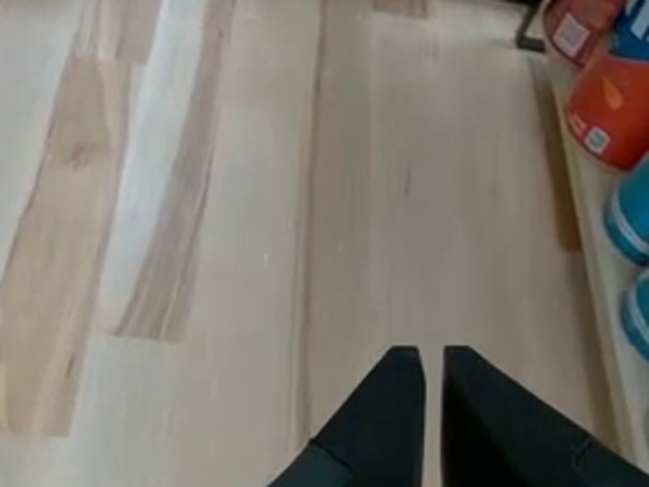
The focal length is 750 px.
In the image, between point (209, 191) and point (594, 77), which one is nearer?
point (594, 77)

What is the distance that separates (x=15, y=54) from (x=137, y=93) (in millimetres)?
70

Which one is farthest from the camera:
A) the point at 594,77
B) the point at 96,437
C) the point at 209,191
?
the point at 209,191

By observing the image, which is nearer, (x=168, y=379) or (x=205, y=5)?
(x=168, y=379)

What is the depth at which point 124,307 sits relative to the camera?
0.359m

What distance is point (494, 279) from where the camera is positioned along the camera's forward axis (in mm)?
403

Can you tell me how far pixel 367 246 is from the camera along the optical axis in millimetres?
400

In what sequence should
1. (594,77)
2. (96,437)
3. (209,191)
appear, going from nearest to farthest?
(96,437), (594,77), (209,191)

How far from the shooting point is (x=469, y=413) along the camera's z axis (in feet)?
0.271

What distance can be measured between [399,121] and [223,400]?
0.656 feet

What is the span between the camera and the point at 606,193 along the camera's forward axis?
1.250 ft

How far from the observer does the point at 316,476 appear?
67 millimetres

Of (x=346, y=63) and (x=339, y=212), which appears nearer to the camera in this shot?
(x=339, y=212)

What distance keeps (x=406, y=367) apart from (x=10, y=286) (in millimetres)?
301

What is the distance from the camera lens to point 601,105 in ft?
1.213

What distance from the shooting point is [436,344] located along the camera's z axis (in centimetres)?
37.7

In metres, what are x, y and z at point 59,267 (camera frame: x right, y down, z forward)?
(-0.125, 0.012, 0.364)

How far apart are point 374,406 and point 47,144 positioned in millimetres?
356

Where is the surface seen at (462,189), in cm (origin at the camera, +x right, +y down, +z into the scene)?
(8.0, -3.1, 43.2)

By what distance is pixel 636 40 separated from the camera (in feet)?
1.115

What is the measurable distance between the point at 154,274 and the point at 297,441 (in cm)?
10.7

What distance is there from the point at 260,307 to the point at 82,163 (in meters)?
0.121

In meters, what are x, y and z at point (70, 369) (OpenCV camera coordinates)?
(-0.112, 0.056, 0.340)
